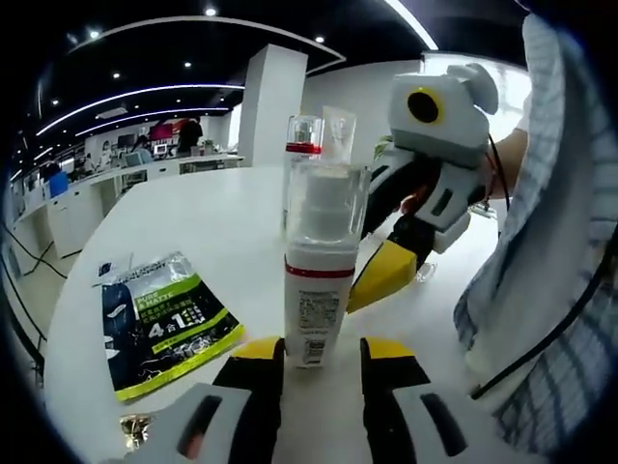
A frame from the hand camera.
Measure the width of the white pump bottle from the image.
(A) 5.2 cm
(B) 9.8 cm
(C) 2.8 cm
C
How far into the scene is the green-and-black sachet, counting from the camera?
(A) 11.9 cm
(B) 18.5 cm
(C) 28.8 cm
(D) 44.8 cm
A
